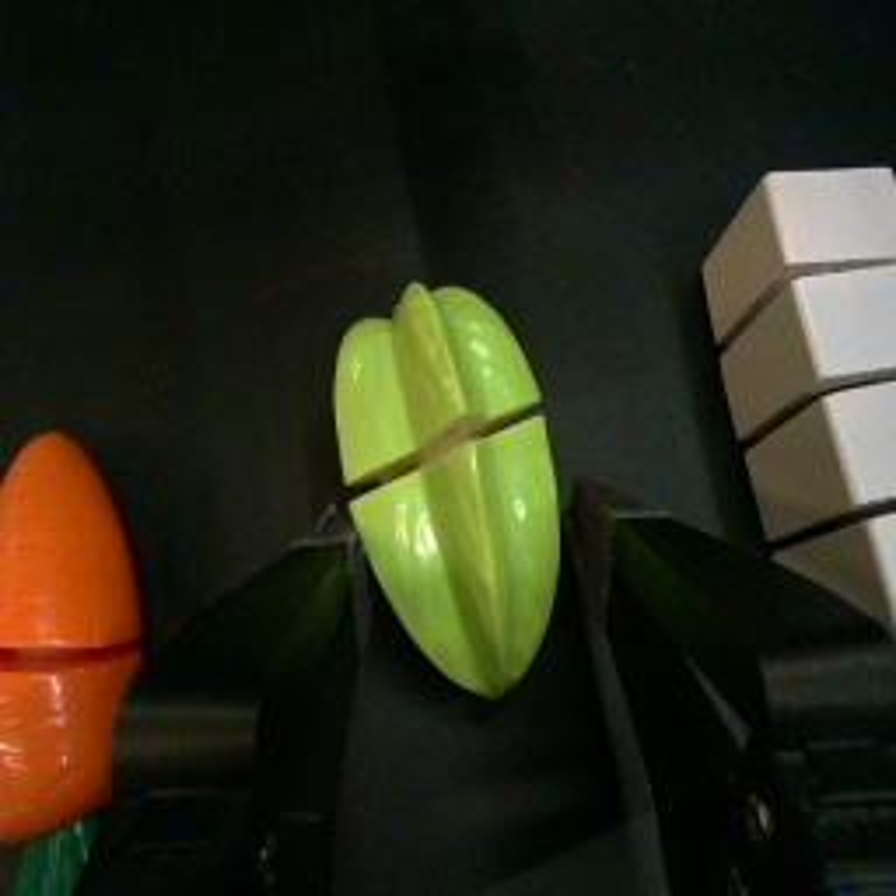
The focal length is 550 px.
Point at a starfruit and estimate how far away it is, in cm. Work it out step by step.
Location: (435, 404)
Edges: (350, 509), (550, 472)
Apparent size = √((550 - 350)² + (509 - 472)²) = 203 px
True size ≈ 4.5 cm
Distance = focal length × true size / apparent size = 550 × 4.5 / 203 = 12.2 cm
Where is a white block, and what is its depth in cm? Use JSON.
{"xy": [792, 225], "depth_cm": 13.8}
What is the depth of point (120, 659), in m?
0.122
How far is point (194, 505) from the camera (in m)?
0.149
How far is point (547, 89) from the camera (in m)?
0.192
